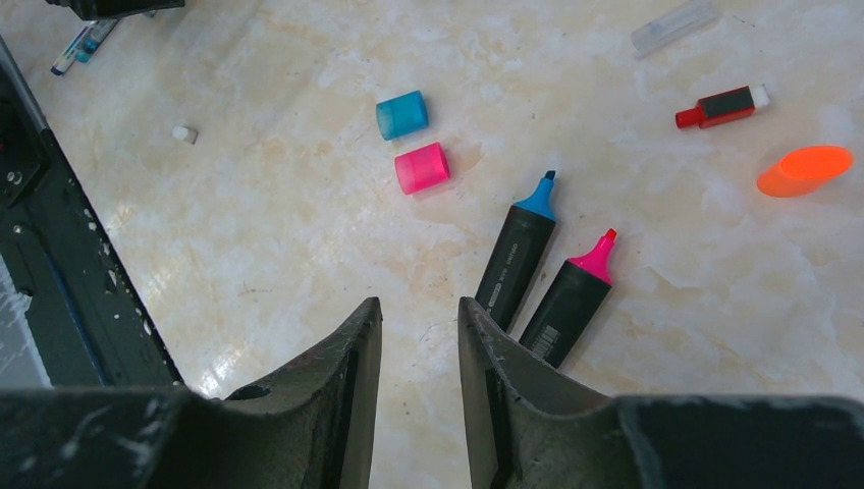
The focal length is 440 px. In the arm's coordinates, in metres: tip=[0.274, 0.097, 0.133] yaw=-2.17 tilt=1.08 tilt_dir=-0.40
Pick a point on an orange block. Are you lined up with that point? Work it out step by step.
Orange block: pixel (811, 165)
Spot straight below the gripper: (495, 316)
Gap right in the image ~ 0.150 m
Gap up in the image ~ 0.064 m
Image right, in the arm's axes = (cos(yaw), sin(yaw)) = (cos(-2.17), sin(-2.17)) = (-0.564, -0.826)
Image up, in the arm's axes = (-sin(yaw), cos(yaw)) = (0.826, -0.564)
Move = gap right * image right + gap up * image up = 0.150 * (-0.564, -0.826) + 0.064 * (0.826, -0.564) = (-0.032, -0.160) m
New position = tip + move = (0.274, 0.097) + (-0.032, -0.160) = (0.242, -0.063) m
Distance to move = sqrt((-0.032)**2 + (-0.160)**2) = 0.163 m
Lined up (within 0.02 m)? 0.163 >= 0.02, so no
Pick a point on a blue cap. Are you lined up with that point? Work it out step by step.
Blue cap: pixel (400, 112)
Spot straight below the gripper: (495, 316)
Gap right in the image ~ -0.056 m
Gap up in the image ~ 0.131 m
Image right, in the arm's axes = (cos(yaw), sin(yaw)) = (cos(-2.17), sin(-2.17)) = (-0.564, -0.826)
Image up, in the arm's axes = (-sin(yaw), cos(yaw)) = (0.826, -0.564)
Move = gap right * image right + gap up * image up = -0.056 * (-0.564, -0.826) + 0.131 * (0.826, -0.564) = (0.140, -0.028) m
New position = tip + move = (0.274, 0.097) + (0.140, -0.028) = (0.414, 0.069) m
Distance to move = sqrt(0.140**2 + (-0.028)**2) = 0.143 m
Lined up (within 0.02 m)? 0.143 >= 0.02, so no
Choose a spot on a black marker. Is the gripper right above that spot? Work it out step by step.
Black marker: pixel (529, 223)
Spot straight below the gripper: (495, 316)
Gap right in the image ~ 0.025 m
Gap up in the image ~ 0.051 m
Image right, in the arm's axes = (cos(yaw), sin(yaw)) = (cos(-2.17), sin(-2.17)) = (-0.564, -0.826)
Image up, in the arm's axes = (-sin(yaw), cos(yaw)) = (0.826, -0.564)
Move = gap right * image right + gap up * image up = 0.025 * (-0.564, -0.826) + 0.051 * (0.826, -0.564) = (0.028, -0.049) m
New position = tip + move = (0.274, 0.097) + (0.028, -0.049) = (0.302, 0.048) m
Distance to move = sqrt(0.028**2 + (-0.049)**2) = 0.056 m
Lined up (within 0.02 m)? 0.056 >= 0.02, so no
